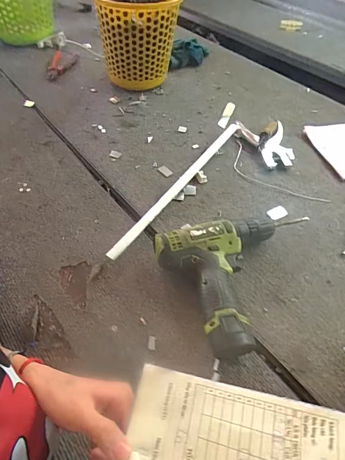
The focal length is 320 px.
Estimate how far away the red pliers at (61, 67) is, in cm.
82.1
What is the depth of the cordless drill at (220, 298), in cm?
43.6
